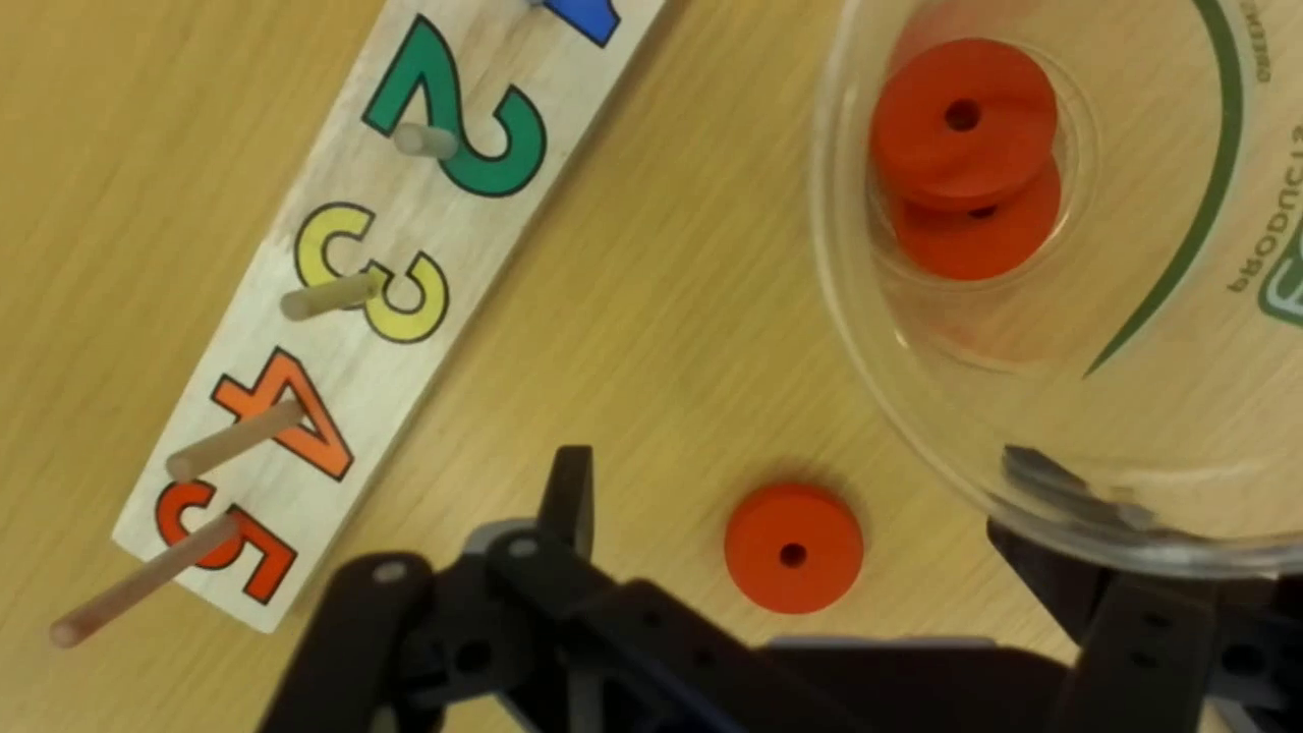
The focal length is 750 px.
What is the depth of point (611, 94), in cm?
17.6
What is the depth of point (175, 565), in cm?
18.6
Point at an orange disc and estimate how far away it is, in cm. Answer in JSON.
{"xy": [794, 543], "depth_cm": 20.0}
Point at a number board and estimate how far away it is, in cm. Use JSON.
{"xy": [495, 69], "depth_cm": 17.3}
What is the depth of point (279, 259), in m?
0.188
